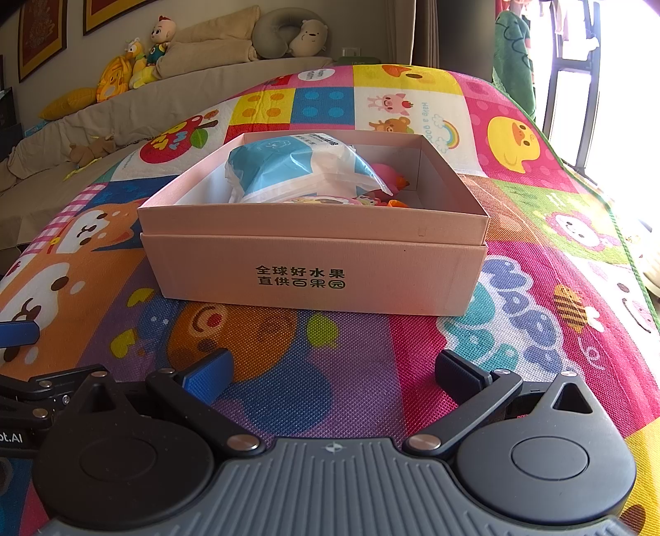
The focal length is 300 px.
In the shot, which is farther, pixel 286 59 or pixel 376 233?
pixel 286 59

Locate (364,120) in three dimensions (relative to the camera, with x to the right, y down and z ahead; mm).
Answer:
(48, -253, 441)

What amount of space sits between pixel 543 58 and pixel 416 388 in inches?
140.75

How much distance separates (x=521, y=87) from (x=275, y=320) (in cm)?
154.0

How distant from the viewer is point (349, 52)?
1.086 meters

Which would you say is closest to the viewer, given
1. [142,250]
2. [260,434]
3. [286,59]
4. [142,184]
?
[260,434]

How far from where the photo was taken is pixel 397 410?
13.5 centimetres

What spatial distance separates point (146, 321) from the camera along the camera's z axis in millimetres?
177

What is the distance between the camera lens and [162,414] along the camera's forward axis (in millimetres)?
72

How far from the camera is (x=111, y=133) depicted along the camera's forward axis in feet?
3.613

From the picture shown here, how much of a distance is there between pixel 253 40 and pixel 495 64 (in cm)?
107.6

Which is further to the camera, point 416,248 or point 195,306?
point 195,306

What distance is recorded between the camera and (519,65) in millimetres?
962

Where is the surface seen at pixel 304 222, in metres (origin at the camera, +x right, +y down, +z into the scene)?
(-0.014, -0.028, 0.150)

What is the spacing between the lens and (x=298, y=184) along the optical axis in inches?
8.09

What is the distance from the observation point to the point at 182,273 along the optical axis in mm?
175

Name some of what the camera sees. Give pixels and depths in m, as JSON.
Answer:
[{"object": "woven-textured mat", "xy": [313, 391], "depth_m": 0.144}, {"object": "matt cardboard box", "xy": [313, 264], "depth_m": 0.163}, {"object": "glossy plastic-wrapped pack", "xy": [297, 169], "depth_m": 0.206}]

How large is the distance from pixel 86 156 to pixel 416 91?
1.412 meters
